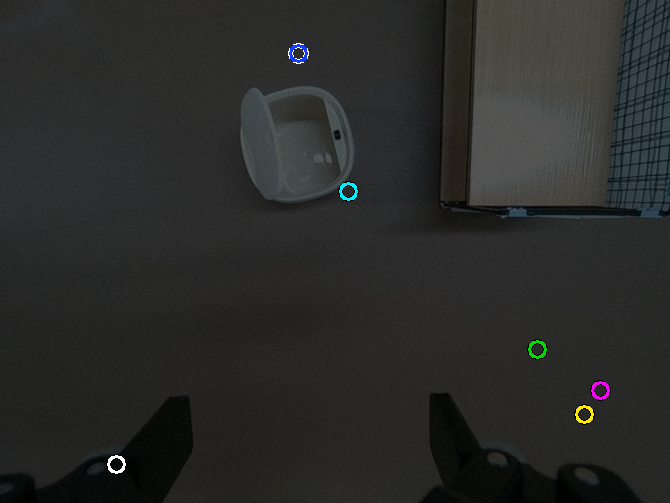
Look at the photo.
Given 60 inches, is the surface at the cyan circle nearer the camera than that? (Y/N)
Y
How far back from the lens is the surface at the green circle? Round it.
25 inches
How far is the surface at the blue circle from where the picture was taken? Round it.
23 inches
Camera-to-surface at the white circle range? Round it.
4 inches
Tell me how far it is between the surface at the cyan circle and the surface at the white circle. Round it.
22 inches
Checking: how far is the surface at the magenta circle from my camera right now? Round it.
26 inches
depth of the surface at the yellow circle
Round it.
26 inches
